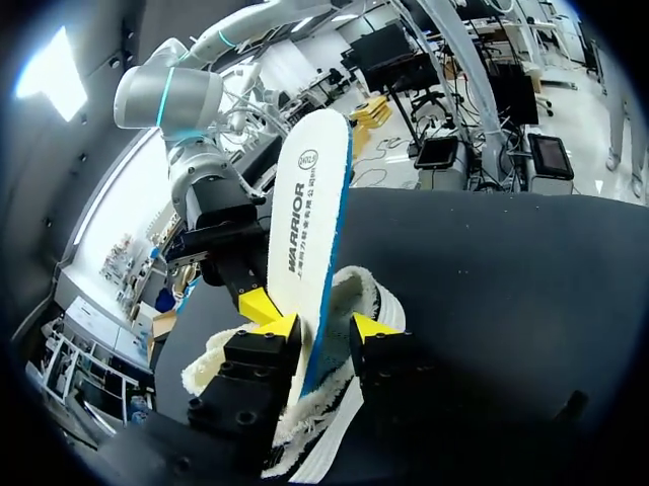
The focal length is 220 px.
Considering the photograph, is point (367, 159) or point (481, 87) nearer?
point (481, 87)

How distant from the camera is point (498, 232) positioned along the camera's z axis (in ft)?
0.493

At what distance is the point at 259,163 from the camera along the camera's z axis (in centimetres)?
118.9

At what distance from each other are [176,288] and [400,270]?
4.220ft

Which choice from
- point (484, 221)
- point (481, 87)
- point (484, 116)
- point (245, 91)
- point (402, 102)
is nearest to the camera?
point (484, 221)

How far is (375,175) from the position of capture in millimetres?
1730

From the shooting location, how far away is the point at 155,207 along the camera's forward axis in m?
3.260

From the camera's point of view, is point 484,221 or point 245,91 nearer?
point 484,221

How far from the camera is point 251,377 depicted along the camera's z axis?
65mm

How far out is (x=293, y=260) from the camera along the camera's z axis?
0.406ft

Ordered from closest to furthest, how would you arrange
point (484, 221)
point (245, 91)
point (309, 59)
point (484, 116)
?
point (484, 221)
point (484, 116)
point (245, 91)
point (309, 59)

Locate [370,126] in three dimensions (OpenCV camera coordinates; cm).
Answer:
(53.7, -136.8, 233.0)

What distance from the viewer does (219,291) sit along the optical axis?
0.407 metres

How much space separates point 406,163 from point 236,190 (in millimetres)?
1667

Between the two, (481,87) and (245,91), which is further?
(245,91)

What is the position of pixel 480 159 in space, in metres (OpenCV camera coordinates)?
(0.809, -0.414, 0.862)

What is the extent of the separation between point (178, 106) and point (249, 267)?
23.6 cm

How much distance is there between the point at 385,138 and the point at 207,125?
2162 mm

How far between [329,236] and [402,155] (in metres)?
1.865

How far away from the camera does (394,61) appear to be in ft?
3.145

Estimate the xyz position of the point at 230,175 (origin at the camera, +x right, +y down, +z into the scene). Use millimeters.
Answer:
(-117, -76, 237)

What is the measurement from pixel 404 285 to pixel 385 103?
291.1cm

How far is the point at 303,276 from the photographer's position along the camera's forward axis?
11.7 cm
